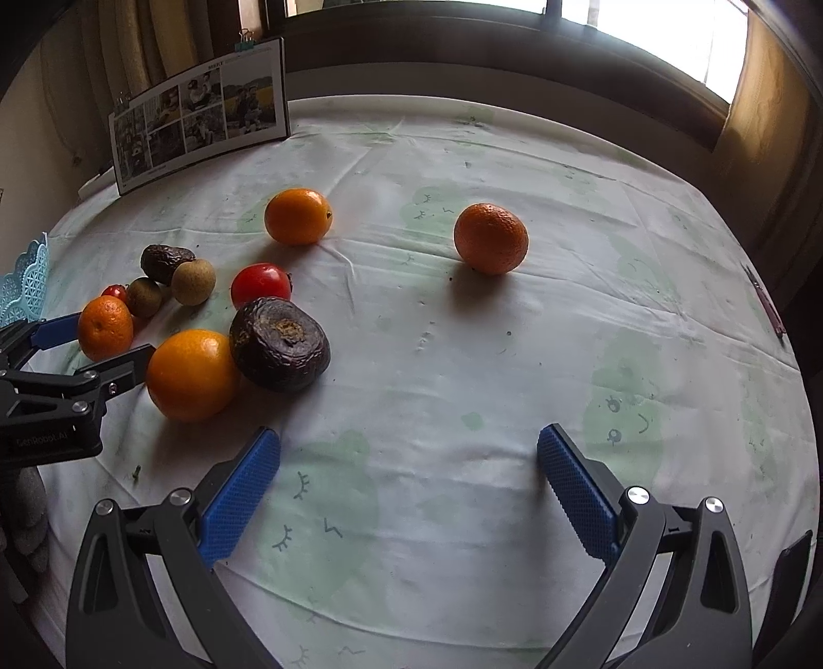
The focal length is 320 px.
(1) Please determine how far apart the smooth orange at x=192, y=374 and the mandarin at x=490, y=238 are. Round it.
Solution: roughly 14 cm
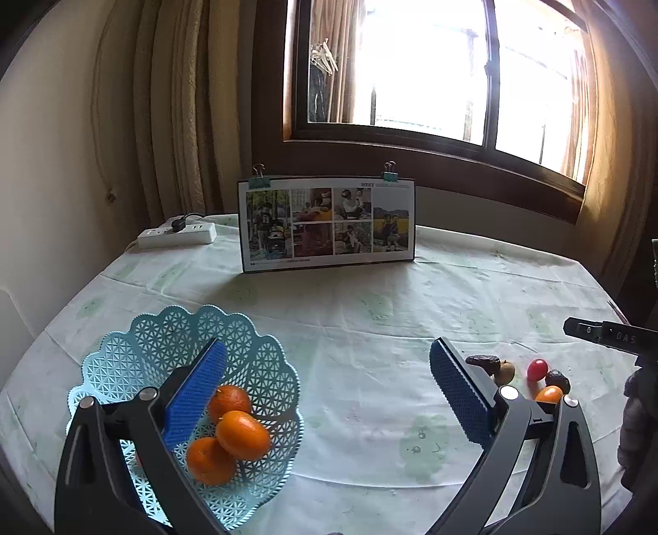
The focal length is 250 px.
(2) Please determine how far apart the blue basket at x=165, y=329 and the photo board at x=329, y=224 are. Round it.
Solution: roughly 28 cm
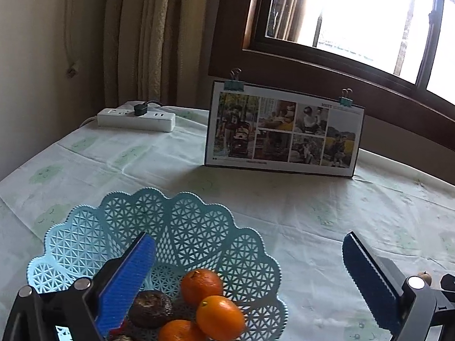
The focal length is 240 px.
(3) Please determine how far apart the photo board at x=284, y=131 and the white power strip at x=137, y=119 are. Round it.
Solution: roughly 31 cm
